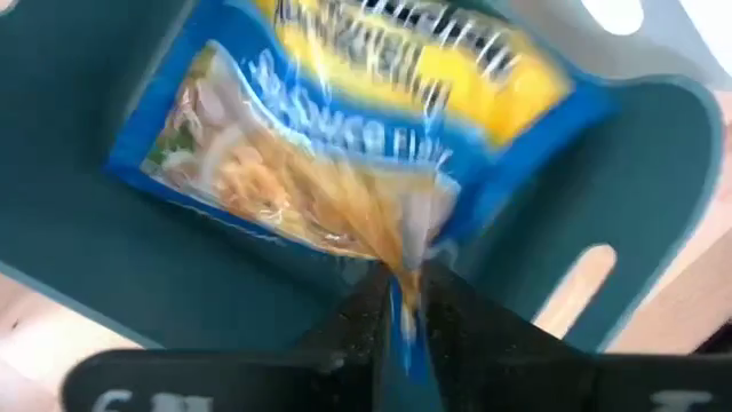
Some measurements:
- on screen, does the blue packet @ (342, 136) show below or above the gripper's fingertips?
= Above
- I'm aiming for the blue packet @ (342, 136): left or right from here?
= left
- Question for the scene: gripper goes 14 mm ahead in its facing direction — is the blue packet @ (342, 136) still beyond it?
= Yes
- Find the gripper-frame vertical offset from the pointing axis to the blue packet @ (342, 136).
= 35 mm up
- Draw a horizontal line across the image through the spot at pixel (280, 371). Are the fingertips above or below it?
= Above
